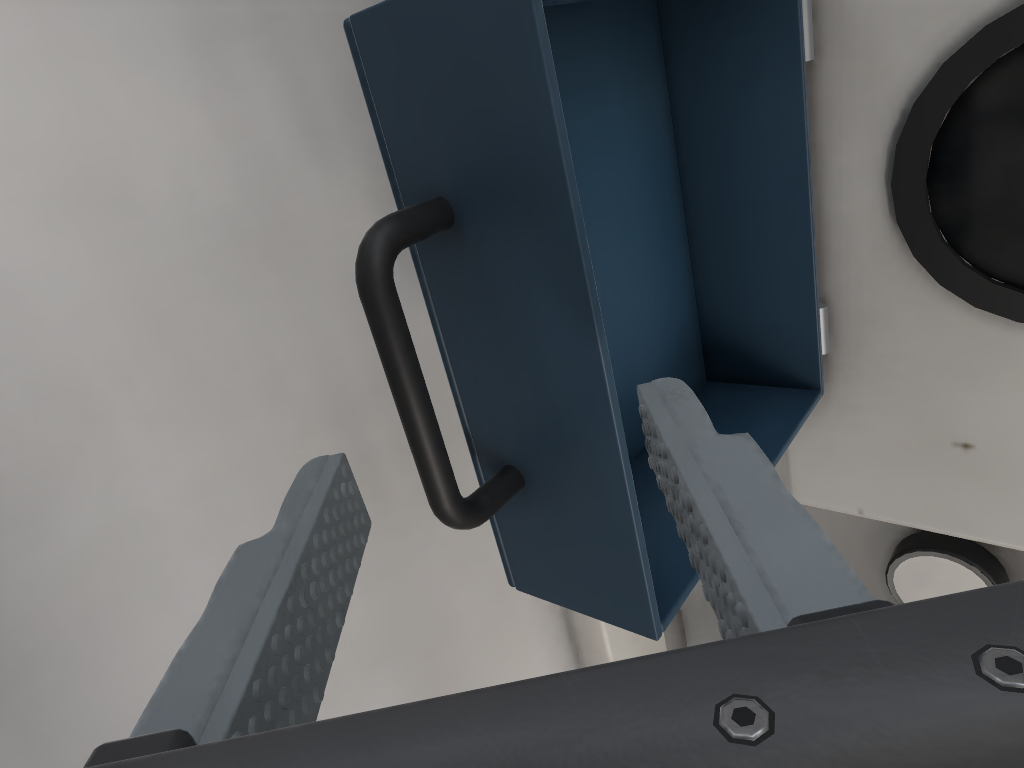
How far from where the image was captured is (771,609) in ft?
0.27

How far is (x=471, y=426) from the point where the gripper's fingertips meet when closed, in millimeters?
79

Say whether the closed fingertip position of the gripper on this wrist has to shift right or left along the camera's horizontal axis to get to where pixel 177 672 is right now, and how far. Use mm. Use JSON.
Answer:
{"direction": "left", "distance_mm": 44}

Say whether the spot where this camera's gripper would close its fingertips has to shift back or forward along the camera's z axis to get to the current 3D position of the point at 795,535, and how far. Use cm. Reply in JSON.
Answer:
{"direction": "back", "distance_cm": 6.2}

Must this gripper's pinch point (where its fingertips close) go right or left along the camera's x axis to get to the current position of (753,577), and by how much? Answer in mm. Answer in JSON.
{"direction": "right", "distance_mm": 34}

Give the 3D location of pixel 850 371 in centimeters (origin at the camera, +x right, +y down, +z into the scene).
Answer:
(16.7, -0.6, 33.4)

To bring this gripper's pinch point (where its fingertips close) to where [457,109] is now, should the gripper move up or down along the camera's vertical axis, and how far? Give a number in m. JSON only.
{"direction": "up", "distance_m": 0.087}

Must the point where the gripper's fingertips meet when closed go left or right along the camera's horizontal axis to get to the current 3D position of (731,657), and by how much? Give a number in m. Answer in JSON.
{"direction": "right", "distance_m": 0.022}

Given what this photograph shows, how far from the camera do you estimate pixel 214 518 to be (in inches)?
13.29

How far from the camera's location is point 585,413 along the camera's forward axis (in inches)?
7.65

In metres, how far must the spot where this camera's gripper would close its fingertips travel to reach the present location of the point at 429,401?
0.04

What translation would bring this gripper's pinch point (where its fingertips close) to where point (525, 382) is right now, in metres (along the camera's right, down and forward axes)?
(0.007, -0.017, 0.052)

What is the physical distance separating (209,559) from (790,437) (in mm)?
285

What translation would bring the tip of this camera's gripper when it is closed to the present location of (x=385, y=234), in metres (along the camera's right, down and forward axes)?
(-0.030, -0.055, 0.023)

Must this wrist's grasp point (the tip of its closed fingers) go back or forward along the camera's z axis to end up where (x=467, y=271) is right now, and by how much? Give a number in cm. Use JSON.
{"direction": "forward", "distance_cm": 4.6}

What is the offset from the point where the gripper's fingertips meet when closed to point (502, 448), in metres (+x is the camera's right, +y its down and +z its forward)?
(0.000, 0.005, 0.073)

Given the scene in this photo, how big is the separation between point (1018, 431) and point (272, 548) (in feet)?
1.05

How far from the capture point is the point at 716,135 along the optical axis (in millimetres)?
312

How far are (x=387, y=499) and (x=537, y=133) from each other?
0.980 ft

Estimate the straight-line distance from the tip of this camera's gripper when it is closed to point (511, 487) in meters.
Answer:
0.07
